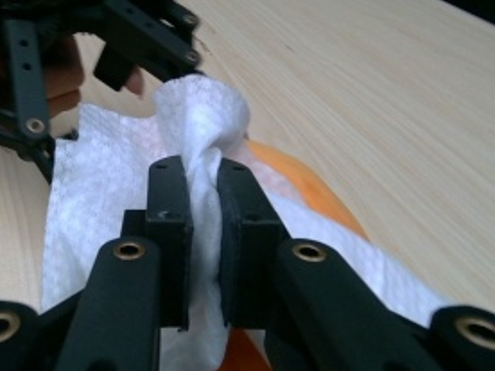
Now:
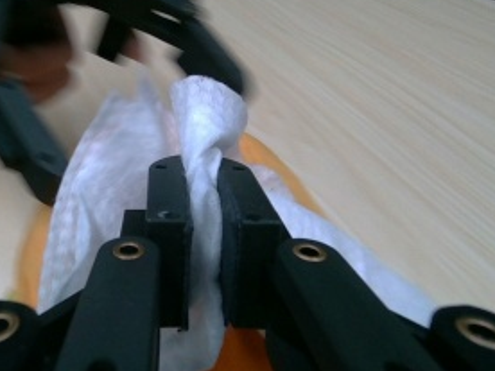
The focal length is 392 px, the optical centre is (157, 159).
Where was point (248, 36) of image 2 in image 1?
[255, 54]
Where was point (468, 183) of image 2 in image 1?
[475, 220]
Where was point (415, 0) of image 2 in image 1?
[421, 25]
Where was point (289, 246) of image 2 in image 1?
on the gripper
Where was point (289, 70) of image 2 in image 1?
[297, 92]
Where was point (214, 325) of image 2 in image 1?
moved
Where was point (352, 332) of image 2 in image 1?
on the gripper
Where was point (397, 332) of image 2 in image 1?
on the gripper
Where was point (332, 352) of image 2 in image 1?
on the gripper
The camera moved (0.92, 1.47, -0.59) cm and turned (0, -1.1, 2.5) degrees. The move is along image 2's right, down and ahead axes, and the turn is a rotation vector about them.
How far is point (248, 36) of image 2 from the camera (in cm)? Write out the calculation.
Same point in image 1: (255, 54)
Lens distortion: small
Without the rotation = (255, 54) rotated by (0, 1.1, -2.5) degrees = (258, 49)
Disparity in y = 49 - 36 = 13 px
Pixels from centre = 49 - 159 = -110 px
Depth = (focal length × move down - pixels from centre × move ahead) / disparity = (392 × 1.47 - (-110) × (-0.59)) / 13 = (576.24 - 64.9) / 13 = 511.34 / 13 = 39.3 cm
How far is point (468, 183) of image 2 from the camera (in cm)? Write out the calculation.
Same point in image 1: (475, 220)
Lens distortion: small
Without the rotation = (475, 220) rotated by (0, 1.1, -2.5) degrees = (490, 207)
Disparity in y = 207 - 183 = 24 px
Pixels from centre = 207 - 159 = 48 px
Depth = (focal length × move down - pixels from centre × move ahead) / disparity = (392 × 1.47 - 48 × (-0.59)) / 24 = (576.24 - (-28.32)) / 24 = 604.56 / 24 = 25.2 cm
